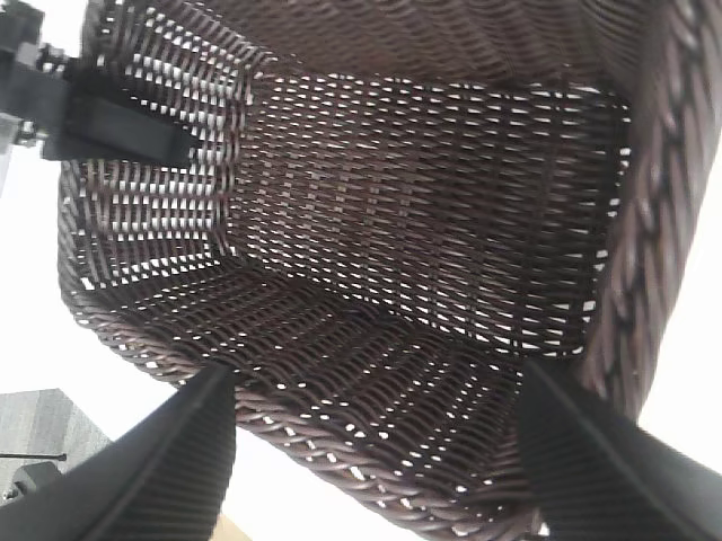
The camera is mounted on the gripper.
For this photo, is the spot at (300,248) or the spot at (561,267) closer to the camera?
[a] the spot at (561,267)
[b] the spot at (300,248)
Answer:
a
Estimate, in the real 3D scene, the distance from the spot at (493,162) to the spot at (604,214).
[a] 116 mm
[b] 211 mm
[c] 35 mm
[d] 64 mm
Answer:
d
I'd like the distance from the camera to the spot at (560,133).
[a] 154 mm
[b] 294 mm
Answer:
b
Would you say the spot at (33,339) or the spot at (549,148) is farther from the camera?
[a] the spot at (549,148)
[b] the spot at (33,339)
Answer:
b
Depth estimate for the spot at (604,214), please.
[a] 1310 mm
[b] 278 mm
[c] 604 mm
Answer:
b
